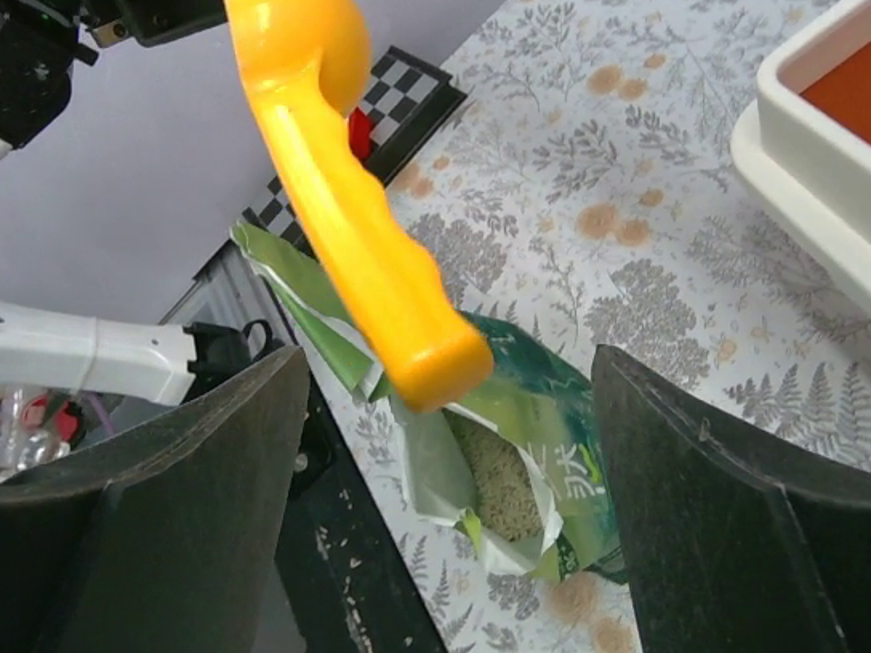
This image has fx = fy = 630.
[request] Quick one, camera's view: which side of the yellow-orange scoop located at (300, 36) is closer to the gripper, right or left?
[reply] right
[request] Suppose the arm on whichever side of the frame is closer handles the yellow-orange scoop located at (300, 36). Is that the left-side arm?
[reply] yes
